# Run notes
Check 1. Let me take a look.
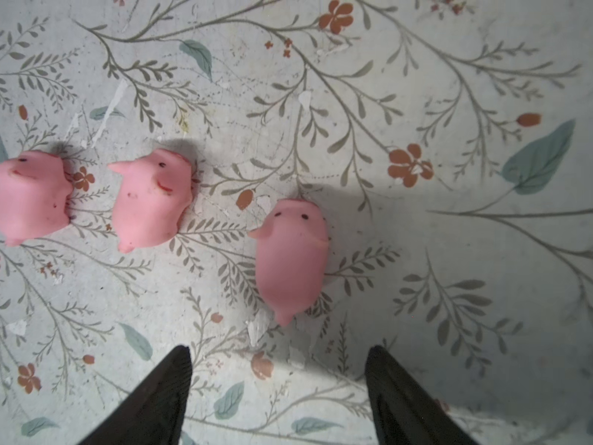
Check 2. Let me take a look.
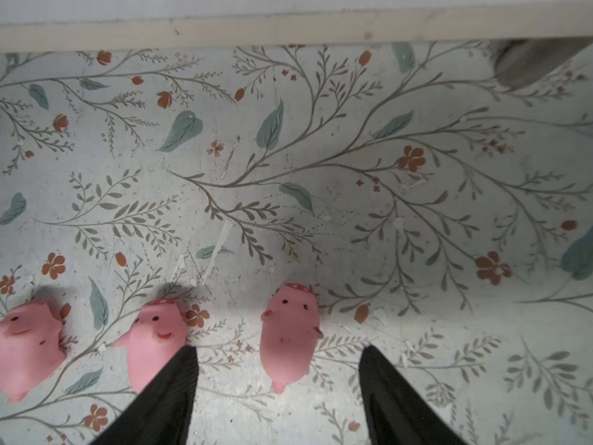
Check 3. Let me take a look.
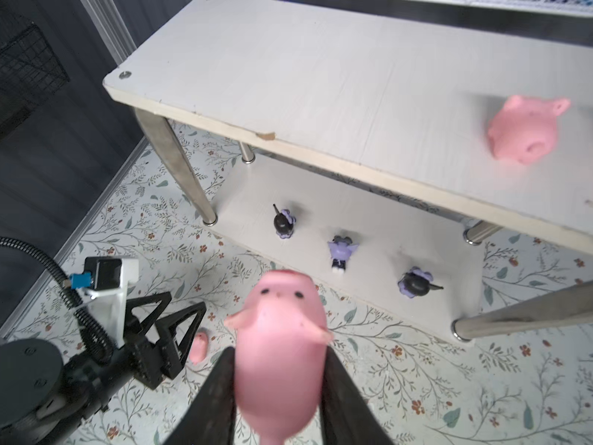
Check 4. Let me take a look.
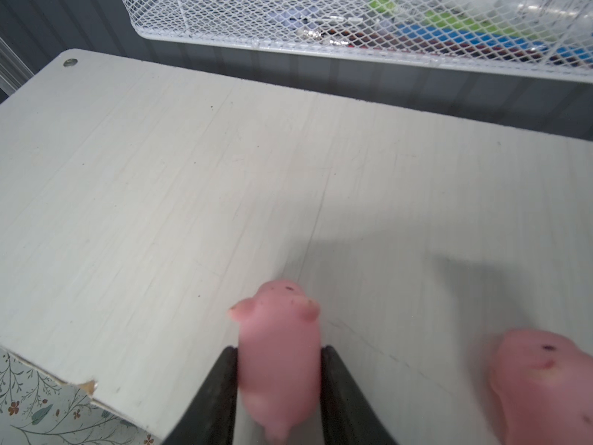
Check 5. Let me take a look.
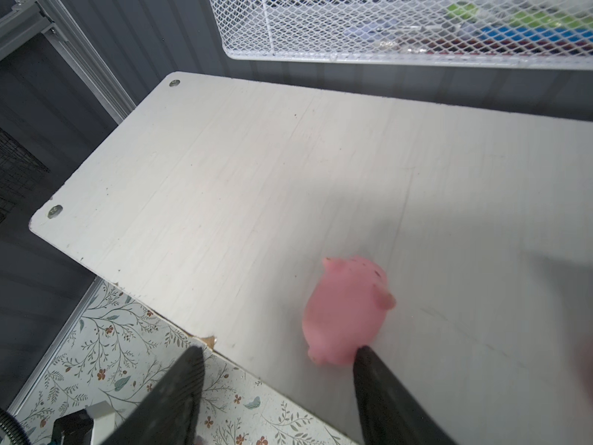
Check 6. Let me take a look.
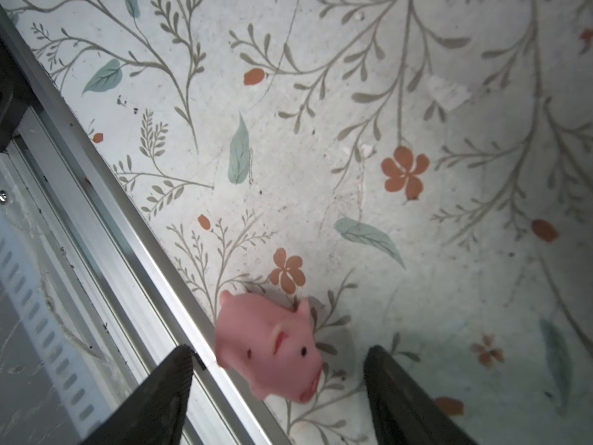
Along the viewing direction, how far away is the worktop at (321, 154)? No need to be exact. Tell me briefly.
It's 11 centimeters away.
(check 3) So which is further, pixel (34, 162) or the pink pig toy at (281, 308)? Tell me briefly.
Pixel (34, 162), I'd say.
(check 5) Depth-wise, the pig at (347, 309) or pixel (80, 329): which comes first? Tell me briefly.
The pig at (347, 309), I think.
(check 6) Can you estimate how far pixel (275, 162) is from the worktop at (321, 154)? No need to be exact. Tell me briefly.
Somewhere around 2 centimeters.
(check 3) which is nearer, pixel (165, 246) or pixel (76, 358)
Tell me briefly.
It's pixel (76, 358).
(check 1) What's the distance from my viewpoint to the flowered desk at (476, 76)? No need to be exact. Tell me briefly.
Roughly 11 centimeters from the viewpoint.
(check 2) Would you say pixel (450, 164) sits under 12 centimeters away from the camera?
No.
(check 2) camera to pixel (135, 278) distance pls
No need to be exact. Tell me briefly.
The depth is 16 centimeters.
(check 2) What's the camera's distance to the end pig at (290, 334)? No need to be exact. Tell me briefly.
I'd estimate 13 centimeters.
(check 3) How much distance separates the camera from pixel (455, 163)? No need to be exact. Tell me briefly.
Somewhere near 18 centimeters.
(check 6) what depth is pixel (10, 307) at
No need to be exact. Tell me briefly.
The camera is 17 centimeters from pixel (10, 307).
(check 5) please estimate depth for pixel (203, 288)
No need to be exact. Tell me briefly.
14 centimeters from the camera.
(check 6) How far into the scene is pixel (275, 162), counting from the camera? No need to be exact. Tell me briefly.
It's about 11 centimeters away.
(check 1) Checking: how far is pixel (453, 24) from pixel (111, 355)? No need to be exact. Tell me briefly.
~24 centimeters
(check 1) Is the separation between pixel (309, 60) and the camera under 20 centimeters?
Yes.
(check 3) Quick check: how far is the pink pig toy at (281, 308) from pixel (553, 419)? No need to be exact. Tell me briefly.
It comes to 57 centimeters.
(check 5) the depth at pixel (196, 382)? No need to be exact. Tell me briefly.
Approximately 8 centimeters.
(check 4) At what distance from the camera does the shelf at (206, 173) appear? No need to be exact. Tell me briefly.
Its depth is about 15 centimeters.
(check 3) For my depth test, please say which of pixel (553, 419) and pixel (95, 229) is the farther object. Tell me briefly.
I think pixel (95, 229).
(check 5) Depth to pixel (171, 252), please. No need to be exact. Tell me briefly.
16 centimeters from the camera.
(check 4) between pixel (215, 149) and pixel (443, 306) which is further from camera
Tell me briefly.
Farther: pixel (215, 149)
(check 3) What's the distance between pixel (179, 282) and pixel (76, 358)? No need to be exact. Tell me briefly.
It's about 25 centimeters.
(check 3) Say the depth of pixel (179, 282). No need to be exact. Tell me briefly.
Its depth is about 50 centimeters.
